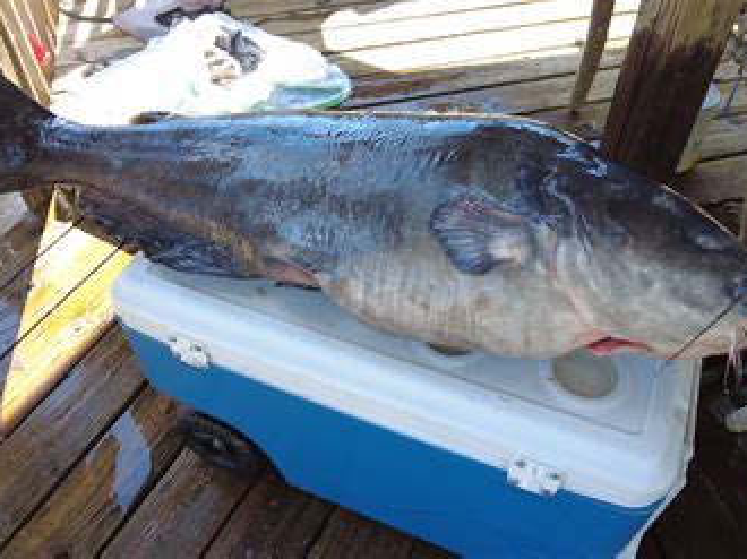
The span of the white cooler lid at pixel (435, 385) along its longest direction is 702 mm.
The large fish at pixel (397, 218) has a depth from the camera of 877 mm.
